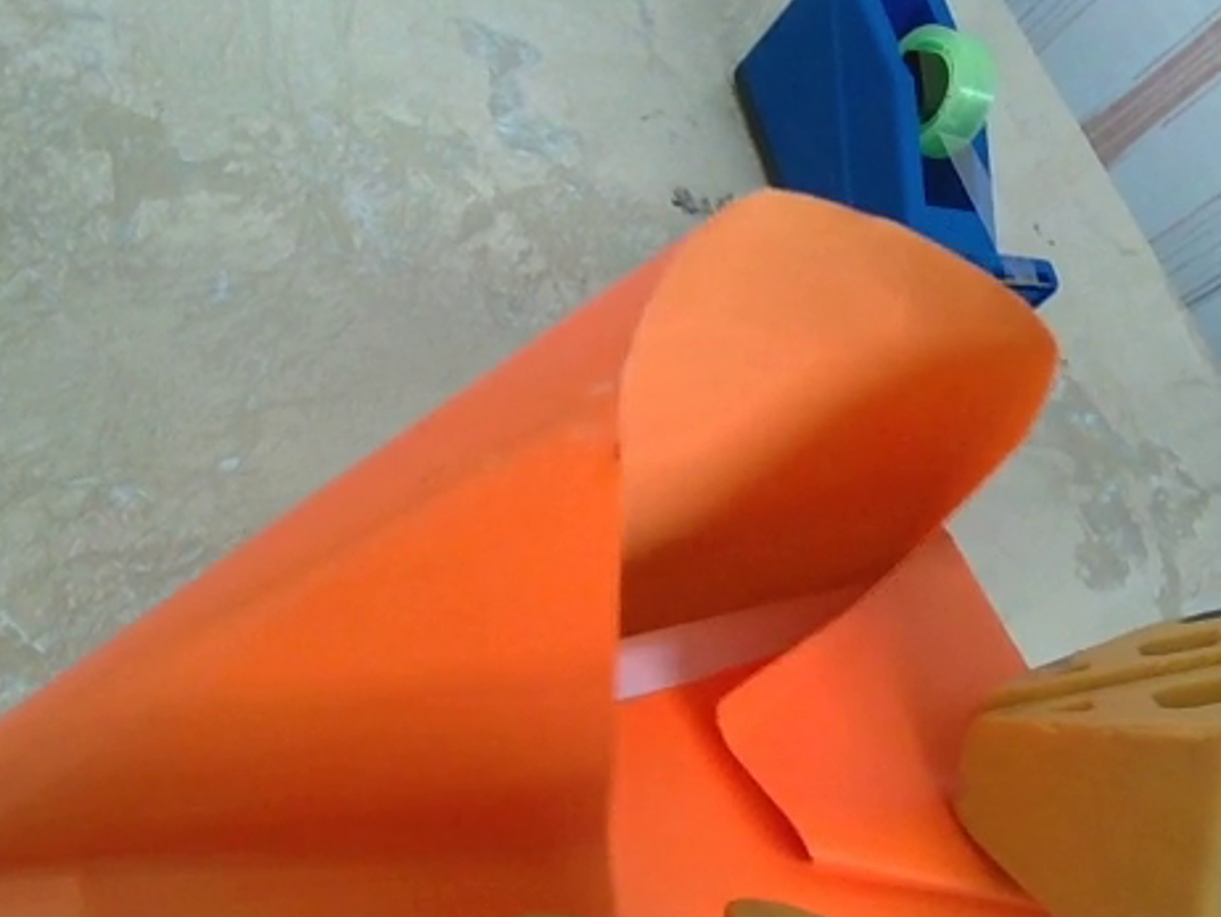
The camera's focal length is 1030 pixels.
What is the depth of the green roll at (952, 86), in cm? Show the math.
True size ≈ 4.3 cm
Edge pixels: (940, 27), (965, 146)
Size in pixels = sqrt((965 - 940)^2 + (146 - 27)^2) = 122 px
Depth = focal length * true size / size in pixels = 1030 * 4.3 / 122 = 36.3 cm
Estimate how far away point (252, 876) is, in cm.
8.3
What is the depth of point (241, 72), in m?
0.304
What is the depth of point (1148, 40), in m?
0.615
